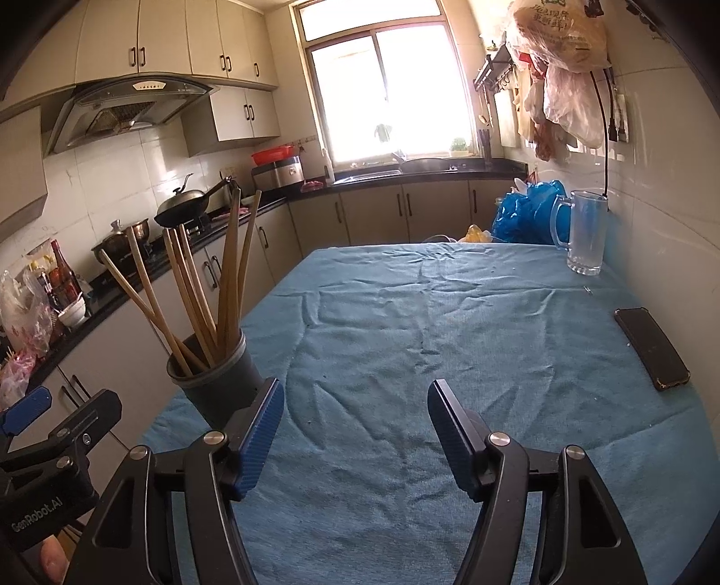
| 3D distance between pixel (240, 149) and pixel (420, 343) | 88.0 inches |
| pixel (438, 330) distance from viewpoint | 13.6 inches |
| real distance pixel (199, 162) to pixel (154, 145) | 16.0 inches |
